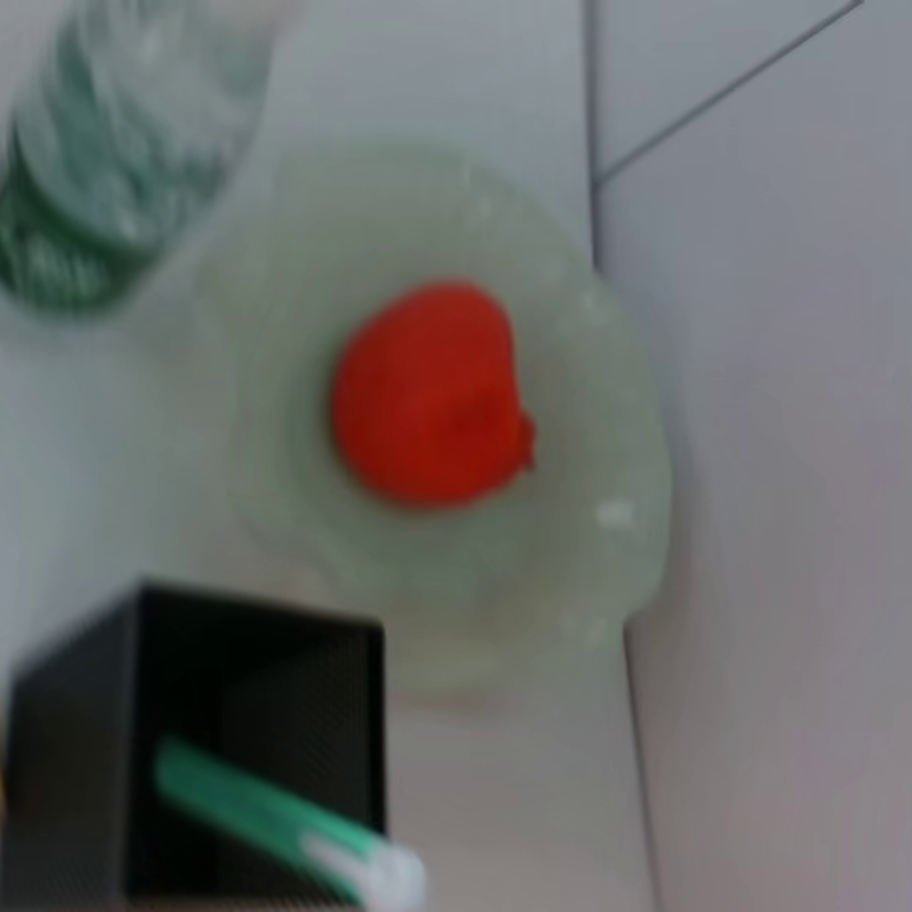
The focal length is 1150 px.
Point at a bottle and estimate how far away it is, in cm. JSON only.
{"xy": [111, 162], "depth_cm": 32.2}
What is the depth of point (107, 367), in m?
0.41
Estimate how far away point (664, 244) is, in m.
0.54
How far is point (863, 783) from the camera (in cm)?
39.7
